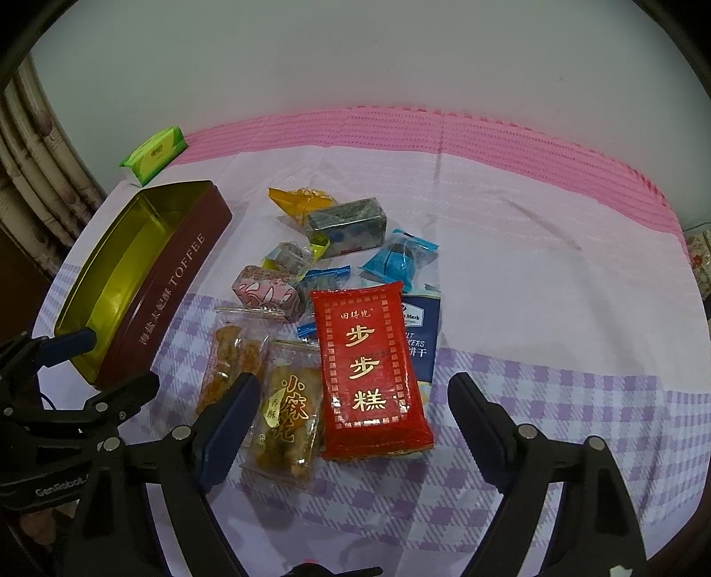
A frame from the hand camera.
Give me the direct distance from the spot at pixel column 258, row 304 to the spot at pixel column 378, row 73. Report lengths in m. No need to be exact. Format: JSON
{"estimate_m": 0.39}
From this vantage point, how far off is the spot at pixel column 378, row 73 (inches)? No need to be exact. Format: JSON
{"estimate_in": 12}
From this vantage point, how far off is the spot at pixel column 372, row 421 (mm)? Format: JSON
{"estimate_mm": 139}
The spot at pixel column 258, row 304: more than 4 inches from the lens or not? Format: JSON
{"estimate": true}
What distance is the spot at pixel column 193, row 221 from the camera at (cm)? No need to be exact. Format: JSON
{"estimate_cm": 22}
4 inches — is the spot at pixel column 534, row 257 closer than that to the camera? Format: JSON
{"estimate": false}
